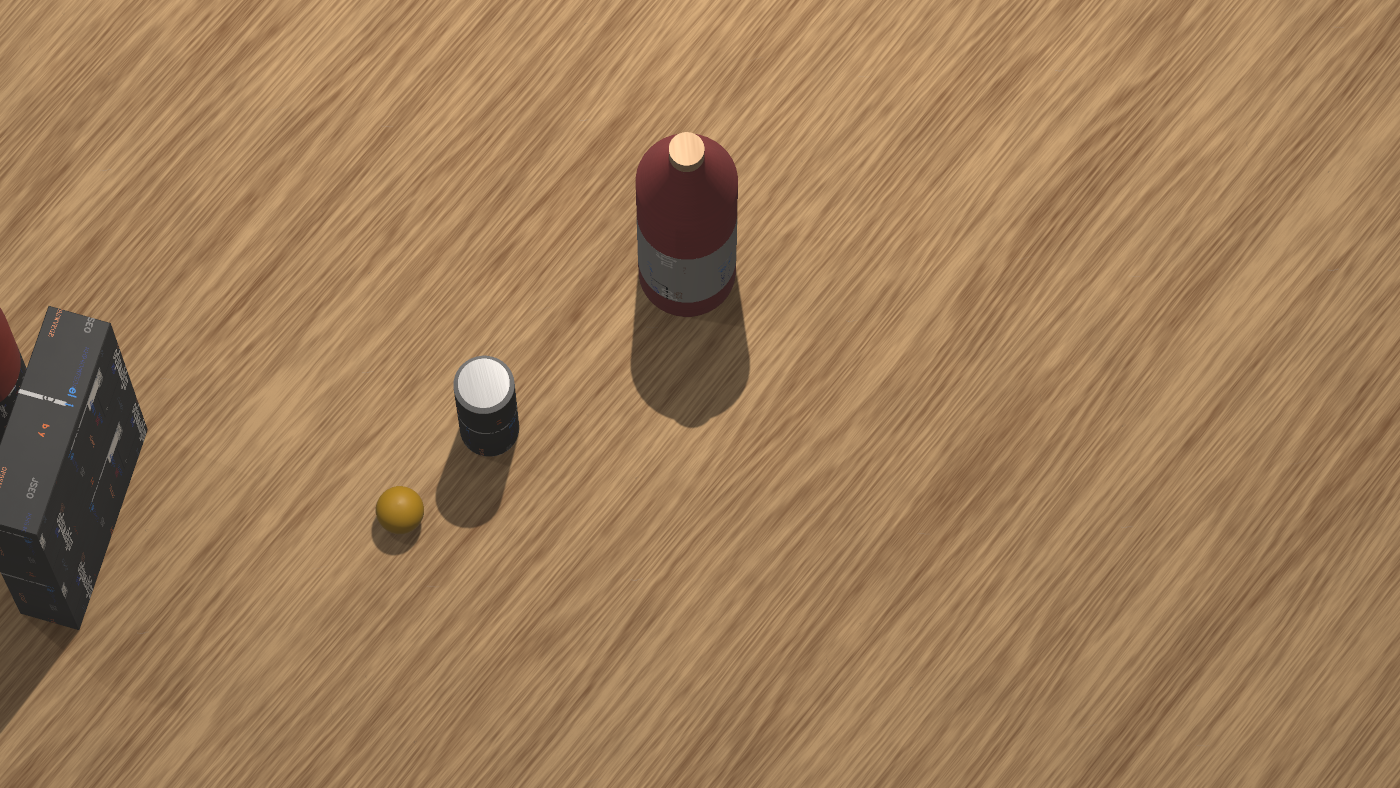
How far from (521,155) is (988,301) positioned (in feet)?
1.455

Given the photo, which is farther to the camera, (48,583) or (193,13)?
(193,13)

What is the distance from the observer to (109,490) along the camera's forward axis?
171.82 inches

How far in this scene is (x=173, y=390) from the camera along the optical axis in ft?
14.671

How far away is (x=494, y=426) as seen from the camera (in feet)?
14.330

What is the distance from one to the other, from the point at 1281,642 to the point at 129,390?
1031 millimetres

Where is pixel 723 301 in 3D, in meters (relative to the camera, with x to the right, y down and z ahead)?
(0.021, -0.083, 4.498)

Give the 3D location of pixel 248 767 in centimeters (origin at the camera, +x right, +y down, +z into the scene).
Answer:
(-39.4, 32.6, 436.6)

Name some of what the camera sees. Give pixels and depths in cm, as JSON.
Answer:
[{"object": "box", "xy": [66, 466], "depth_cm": 415.9}, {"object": "bottle", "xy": [686, 224], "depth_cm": 426.8}]

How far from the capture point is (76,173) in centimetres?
453.5

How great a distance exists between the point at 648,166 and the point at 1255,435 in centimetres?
61.7

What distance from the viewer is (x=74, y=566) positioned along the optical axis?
14.124ft

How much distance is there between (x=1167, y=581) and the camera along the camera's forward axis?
4.419 metres

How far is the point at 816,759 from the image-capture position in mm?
4369

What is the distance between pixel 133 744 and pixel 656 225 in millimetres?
647

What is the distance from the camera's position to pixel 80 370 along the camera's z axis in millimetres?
4163
